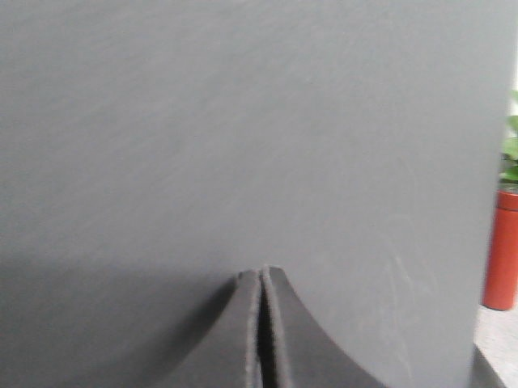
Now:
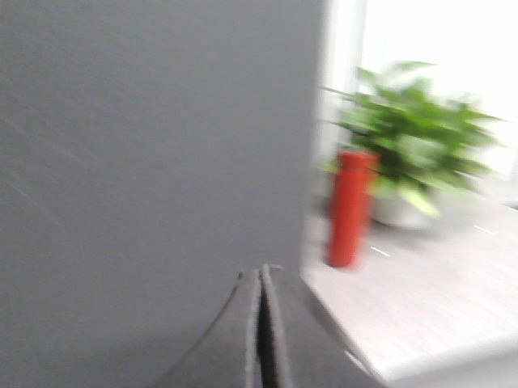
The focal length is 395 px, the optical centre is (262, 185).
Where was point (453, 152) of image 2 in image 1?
out of view
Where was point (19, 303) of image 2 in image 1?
hidden
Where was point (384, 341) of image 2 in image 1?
out of view
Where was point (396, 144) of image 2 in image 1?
out of view
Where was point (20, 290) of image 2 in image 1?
hidden
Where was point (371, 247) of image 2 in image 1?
out of view
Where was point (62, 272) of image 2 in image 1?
hidden
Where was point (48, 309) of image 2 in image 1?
hidden
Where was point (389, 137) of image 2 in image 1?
out of view
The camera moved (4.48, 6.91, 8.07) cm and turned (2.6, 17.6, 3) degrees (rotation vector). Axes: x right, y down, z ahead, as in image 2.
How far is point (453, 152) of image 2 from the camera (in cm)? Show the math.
In image 1: out of view, so can't triangulate
Estimated depth ≈ 81.2 cm
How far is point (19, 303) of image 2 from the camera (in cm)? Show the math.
In image 1: hidden, so can't triangulate
Estimated depth ≈ 34.3 cm
